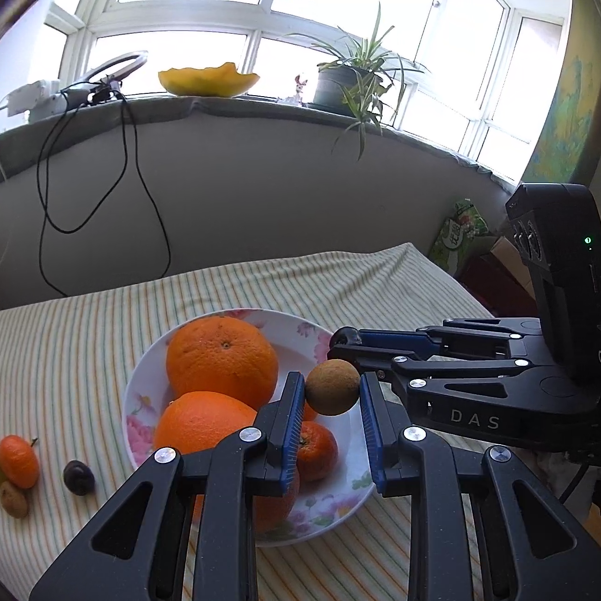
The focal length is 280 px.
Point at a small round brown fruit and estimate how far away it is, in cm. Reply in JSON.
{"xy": [331, 387], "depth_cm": 11.5}
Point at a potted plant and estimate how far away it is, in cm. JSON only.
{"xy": [354, 82], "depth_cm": 37.2}
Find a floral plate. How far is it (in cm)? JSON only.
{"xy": [328, 501], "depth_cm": 13.4}
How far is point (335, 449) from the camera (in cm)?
15.6
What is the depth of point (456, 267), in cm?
79.4
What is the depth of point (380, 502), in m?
0.157
